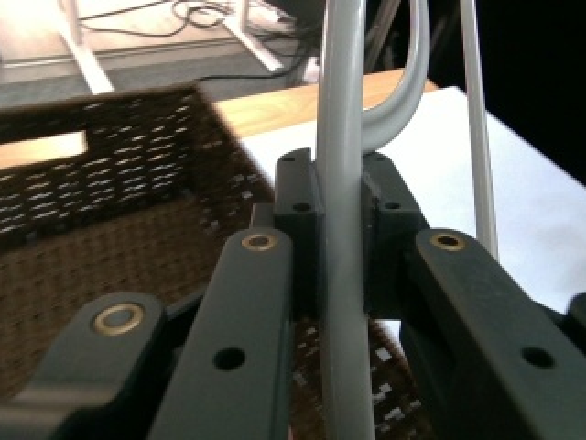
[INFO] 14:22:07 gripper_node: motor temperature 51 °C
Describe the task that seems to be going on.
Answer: A gripper seems to be moving a pale tubular object into or out of a woven container.
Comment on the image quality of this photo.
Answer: The photo is a little soft and grainy, with a bright tabletop area and a very dark upper right corner.
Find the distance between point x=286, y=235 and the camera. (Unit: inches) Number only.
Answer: 3.3
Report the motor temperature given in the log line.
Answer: 51 °C
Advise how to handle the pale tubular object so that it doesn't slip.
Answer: Grip it firmly from both sides.
